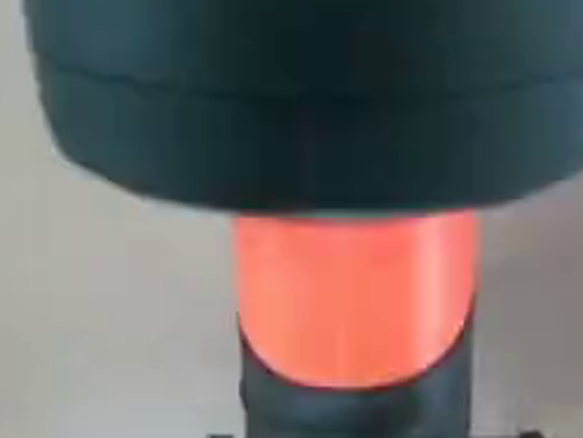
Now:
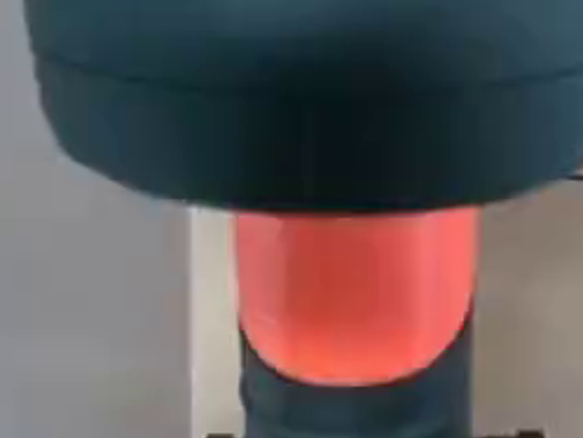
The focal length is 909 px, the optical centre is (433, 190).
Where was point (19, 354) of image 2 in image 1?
[577, 422]
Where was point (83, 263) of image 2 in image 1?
out of view
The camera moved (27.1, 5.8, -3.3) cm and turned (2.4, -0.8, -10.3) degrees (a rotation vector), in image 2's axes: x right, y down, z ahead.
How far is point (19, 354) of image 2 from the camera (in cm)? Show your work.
Same point in image 1: (577, 422)
Lens distortion: small
With the camera's turn undone = (577, 422) rotated by (-2.4, 0.8, 10.3) degrees = (544, 487)
Disparity in x = 544 - 19 = 525 px
Pixels from centre = 544 - 433 = 111 px
Depth = (focal length * move right - pixels from centre * move ahead) / disparity = (909 * 27.1 - 111 * (-3.3)) / 525 = (24633.9 - (-366.3)) / 525 = 25000.2 / 525 = 47.6 cm
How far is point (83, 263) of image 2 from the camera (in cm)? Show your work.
Same point in image 1: out of view, so can't triangulate
Depth: about 46.0 cm
